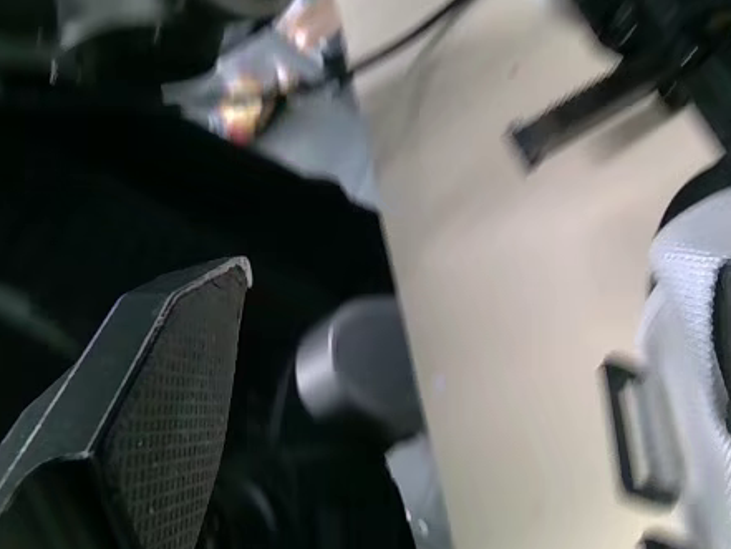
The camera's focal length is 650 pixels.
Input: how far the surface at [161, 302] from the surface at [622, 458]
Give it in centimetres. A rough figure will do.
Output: Approximately 10 cm.
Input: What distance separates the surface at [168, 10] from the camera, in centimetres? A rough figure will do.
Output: Approximately 26 cm.
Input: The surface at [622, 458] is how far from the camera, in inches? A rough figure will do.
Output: Approximately 5 in.
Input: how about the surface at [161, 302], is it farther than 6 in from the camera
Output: Nope.
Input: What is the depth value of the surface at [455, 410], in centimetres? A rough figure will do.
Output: Approximately 23 cm.
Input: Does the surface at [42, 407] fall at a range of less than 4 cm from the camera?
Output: Nope.
